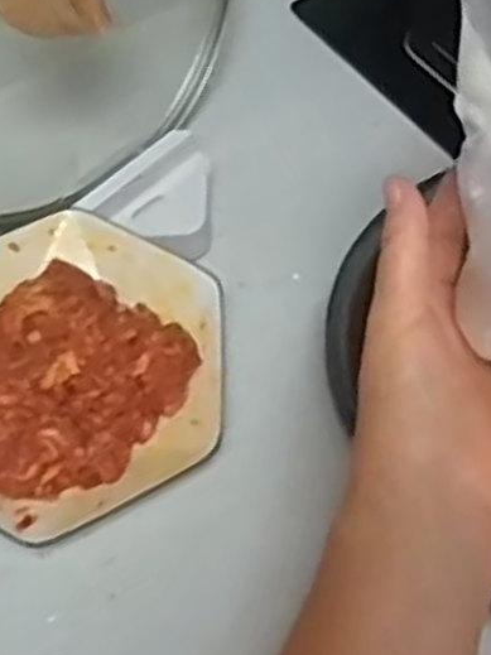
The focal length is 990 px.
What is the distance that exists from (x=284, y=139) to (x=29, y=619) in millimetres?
359

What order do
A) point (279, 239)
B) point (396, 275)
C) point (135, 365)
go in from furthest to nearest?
point (279, 239) → point (135, 365) → point (396, 275)

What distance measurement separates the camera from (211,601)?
21.93 inches

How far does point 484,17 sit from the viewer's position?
0.326m

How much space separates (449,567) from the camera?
0.362 m

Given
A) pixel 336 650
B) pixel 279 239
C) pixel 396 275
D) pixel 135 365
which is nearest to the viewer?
pixel 336 650

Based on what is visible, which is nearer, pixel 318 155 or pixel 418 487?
pixel 418 487

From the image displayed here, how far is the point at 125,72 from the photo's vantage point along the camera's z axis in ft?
2.387

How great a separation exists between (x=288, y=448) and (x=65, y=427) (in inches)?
5.20

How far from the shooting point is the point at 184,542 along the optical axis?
0.571m

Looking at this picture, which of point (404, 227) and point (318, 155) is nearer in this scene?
point (404, 227)

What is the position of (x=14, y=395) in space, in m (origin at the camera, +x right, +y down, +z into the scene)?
(-0.128, 0.038, 0.548)

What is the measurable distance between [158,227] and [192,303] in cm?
6.5

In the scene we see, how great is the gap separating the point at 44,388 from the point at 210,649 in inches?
6.43

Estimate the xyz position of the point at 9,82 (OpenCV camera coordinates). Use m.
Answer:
(-0.172, -0.179, 0.701)

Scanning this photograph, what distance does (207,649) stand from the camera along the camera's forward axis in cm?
54.5

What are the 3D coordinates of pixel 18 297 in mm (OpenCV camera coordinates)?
(-135, -18, 585)

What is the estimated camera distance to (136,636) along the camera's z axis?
0.543 m

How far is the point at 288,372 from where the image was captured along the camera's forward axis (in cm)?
61.2

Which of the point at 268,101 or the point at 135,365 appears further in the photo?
the point at 268,101

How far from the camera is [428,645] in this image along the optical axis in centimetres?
34.5

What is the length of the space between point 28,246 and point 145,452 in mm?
155

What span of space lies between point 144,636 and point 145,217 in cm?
26.0
